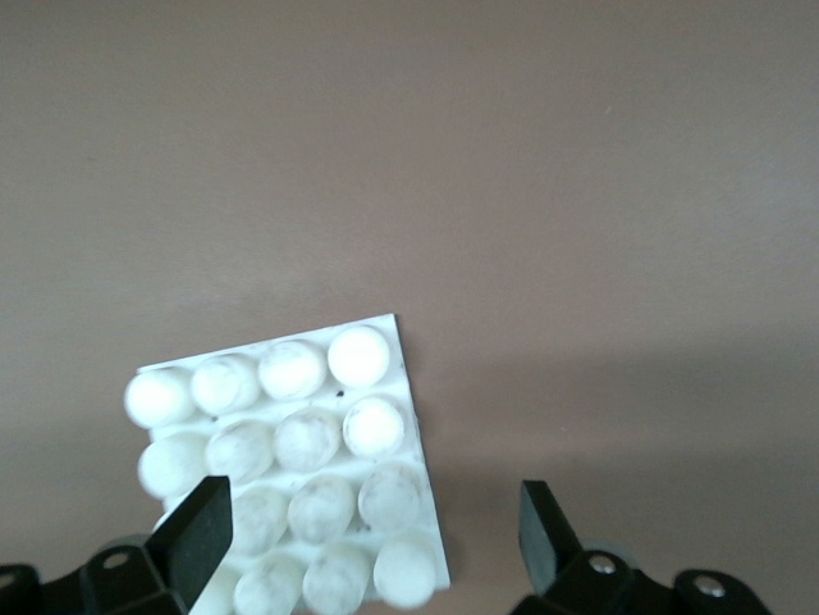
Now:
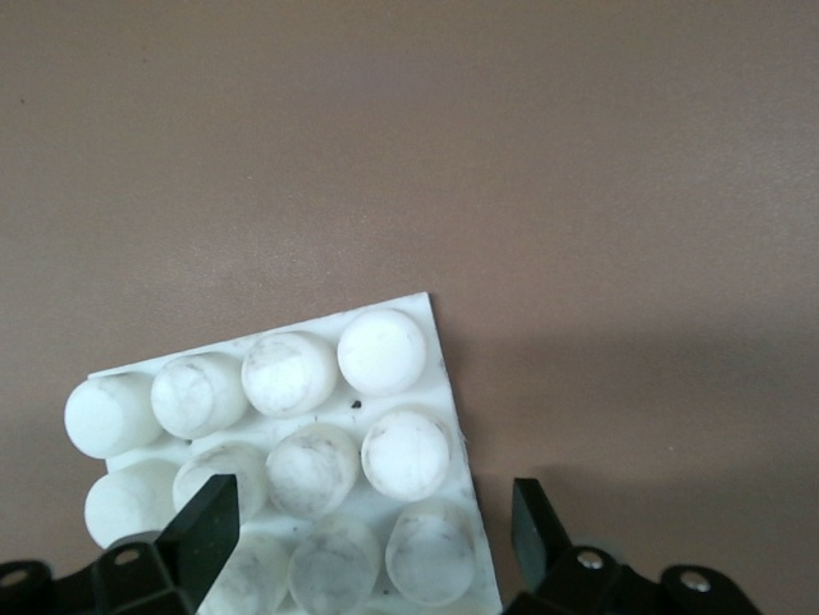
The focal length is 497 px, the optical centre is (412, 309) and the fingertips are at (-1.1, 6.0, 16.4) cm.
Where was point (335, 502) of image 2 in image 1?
[324, 461]
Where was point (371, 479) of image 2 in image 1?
[349, 445]
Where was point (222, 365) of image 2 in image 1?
[244, 363]
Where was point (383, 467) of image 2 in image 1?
[357, 436]
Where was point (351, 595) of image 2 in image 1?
[333, 527]
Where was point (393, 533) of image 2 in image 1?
[364, 484]
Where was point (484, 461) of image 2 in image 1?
[432, 436]
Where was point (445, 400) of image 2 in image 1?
[404, 391]
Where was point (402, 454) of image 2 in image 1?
[371, 427]
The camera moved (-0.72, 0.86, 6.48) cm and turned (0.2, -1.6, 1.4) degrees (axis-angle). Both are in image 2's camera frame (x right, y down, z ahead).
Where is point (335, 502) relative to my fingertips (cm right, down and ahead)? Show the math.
Match in image 1: (324, 461)
Lens distortion: small
With the camera's turn undone = (324, 461) rotated by (-0.2, 1.6, -1.4) degrees = (342, 464)
Parallax in y = 464 - 502 = -38 px
Pixels from centre = 464 - 309 = 155 px
Depth = (focal length · move down - pixels from centre · move ahead) / parallax = (497 · 0.86 - 155 · 6.48) / (-38) = (427.42 - 1004.4) / (-38) = -576.98 / (-38) = 15.2 cm
Right of the camera = (x - centre x) · depth / focal length = (335 - 412) · 15.2 / 497 = -2.4 cm
Down from the camera = (y - centre y) · depth / focal length = (502 - 309) · 15.2 / 497 = 5.9 cm
Offset = (right, down, depth) - fingertips = (-2.4, 5.9, 15.2) - (-1.1, 6.0, 16.4) = (-1.3, -0.1, -1.2) cm
If I closed now, would that point be between the fingertips? yes
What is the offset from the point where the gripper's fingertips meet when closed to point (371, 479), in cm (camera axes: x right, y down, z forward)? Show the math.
Match in image 1: (349, 445)
Lens distortion: small
With the camera's turn undone = (349, 445) rotated by (-0.2, 1.6, -1.4) degrees = (366, 448)
Parallax in y = 448 - 479 = -31 px
Pixels from centre = 448 - 309 = 139 px
Depth = (focal length · move down - pixels from centre · move ahead) / parallax = (497 · 0.86 - 139 · 6.48) / (-31) = (427.42 - 900.72) / (-31) = -473.3 / (-31) = 15.3 cm
Right of the camera = (x - centre x) · depth / focal length = (371 - 412) · 15.3 / 497 = -1.3 cm
Down from the camera = (y - centre y) · depth / focal length = (479 - 309) · 15.3 / 497 = 5.2 cm
Offset = (right, down, depth) - fingertips = (-1.3, 5.2, 15.3) - (-1.1, 6.0, 16.4) = (-0.2, -0.8, -1.1) cm
If I closed now, would that point be between the fingertips? yes
